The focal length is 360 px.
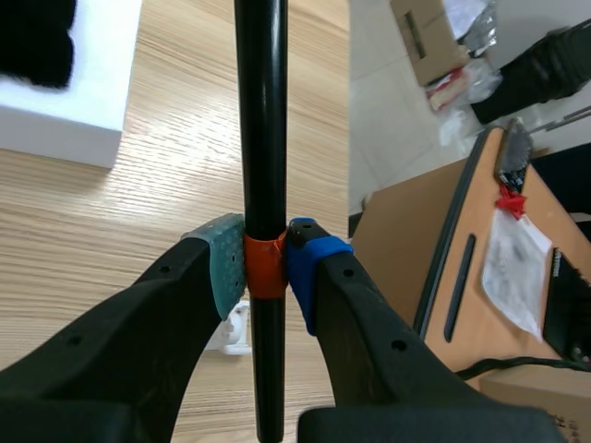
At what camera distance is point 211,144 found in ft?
1.153

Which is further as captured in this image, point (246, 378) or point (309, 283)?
point (246, 378)

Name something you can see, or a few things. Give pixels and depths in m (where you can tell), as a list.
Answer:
- orange band [266,271]
- rod [260,121]: 0.095 m

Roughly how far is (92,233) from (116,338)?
0.254 m

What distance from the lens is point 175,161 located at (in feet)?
1.080

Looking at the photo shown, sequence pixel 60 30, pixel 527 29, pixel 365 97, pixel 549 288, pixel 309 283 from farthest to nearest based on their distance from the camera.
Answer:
pixel 527 29 > pixel 365 97 > pixel 549 288 > pixel 60 30 > pixel 309 283

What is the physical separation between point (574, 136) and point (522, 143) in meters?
1.242

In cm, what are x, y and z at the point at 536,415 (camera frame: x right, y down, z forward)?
(2.9, 2.4, 4.3)

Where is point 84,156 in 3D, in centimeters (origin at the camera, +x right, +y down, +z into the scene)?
(-16.5, -4.8, 27.2)

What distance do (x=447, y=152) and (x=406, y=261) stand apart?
45.59 inches

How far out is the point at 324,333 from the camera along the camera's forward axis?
0.306 ft

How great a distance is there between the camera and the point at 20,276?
0.253m

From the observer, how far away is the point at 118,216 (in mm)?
294

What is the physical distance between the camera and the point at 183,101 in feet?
1.133

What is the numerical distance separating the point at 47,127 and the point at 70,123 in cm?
1.9

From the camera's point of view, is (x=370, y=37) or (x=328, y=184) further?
(x=370, y=37)

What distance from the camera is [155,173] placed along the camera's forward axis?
317mm

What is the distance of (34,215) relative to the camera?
264mm
